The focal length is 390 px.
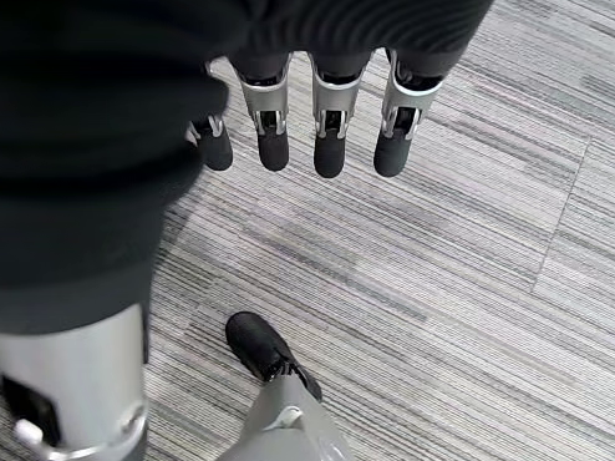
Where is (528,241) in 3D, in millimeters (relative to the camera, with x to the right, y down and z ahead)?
(350, 18, 633)

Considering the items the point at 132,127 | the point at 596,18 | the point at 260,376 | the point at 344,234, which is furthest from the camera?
the point at 596,18

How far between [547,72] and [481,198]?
268 millimetres

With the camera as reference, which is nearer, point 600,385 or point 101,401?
point 101,401

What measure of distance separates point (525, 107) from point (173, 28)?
774 millimetres

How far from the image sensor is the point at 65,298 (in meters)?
0.063

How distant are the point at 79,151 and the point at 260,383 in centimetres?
57.1

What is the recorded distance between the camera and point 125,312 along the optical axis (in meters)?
0.072

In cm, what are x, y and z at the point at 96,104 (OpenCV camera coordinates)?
(-2.8, -1.7, 5.4)

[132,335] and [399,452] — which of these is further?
[399,452]

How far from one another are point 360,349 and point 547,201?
15.29 inches

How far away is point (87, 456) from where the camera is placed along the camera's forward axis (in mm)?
81

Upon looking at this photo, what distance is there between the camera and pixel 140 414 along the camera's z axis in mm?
85

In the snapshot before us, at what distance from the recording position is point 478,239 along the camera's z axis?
63.3cm

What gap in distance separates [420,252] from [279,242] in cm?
22.5

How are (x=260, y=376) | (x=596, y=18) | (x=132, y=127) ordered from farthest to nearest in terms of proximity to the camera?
(x=596, y=18)
(x=260, y=376)
(x=132, y=127)

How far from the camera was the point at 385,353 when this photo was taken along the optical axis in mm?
582

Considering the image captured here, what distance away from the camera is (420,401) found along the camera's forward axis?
1.849 feet

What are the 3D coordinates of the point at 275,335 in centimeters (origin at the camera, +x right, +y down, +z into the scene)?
(-4.7, 15.5, 56.8)

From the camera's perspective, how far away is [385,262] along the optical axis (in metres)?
0.622

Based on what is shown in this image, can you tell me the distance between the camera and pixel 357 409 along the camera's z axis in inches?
22.04

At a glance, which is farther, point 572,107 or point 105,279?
point 572,107

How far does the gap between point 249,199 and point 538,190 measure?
473 millimetres
